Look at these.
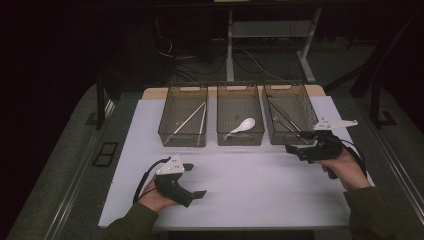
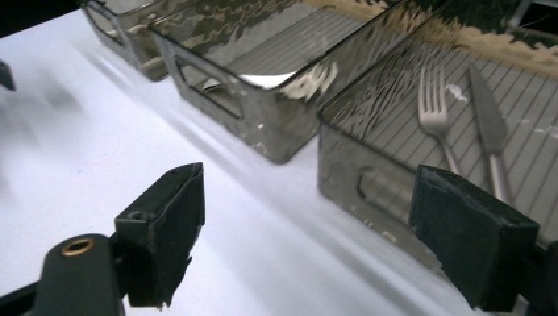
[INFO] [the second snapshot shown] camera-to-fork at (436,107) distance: 0.254 m
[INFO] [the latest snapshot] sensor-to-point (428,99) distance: 0.261 m
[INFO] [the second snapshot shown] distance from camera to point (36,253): 0.203 m
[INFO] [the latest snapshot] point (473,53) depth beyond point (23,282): 0.116 m
